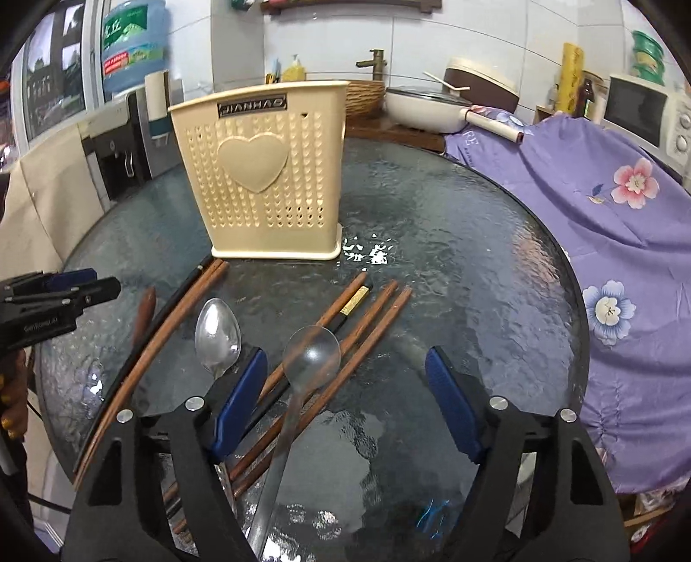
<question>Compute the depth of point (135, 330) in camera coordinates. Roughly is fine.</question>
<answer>Around 17 cm.</answer>
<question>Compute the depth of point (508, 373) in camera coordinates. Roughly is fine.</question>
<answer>Around 16 cm.</answer>
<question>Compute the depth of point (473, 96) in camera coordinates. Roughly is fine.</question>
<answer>Around 68 cm.</answer>
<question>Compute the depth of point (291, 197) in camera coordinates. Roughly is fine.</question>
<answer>Around 21 cm.</answer>
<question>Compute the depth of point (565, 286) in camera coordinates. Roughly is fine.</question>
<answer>Around 23 cm.</answer>
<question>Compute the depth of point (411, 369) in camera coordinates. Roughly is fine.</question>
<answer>Around 17 cm.</answer>
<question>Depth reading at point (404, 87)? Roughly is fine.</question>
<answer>Its depth is about 68 cm.</answer>
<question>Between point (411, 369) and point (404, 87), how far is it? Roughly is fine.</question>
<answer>Roughly 86 cm.</answer>
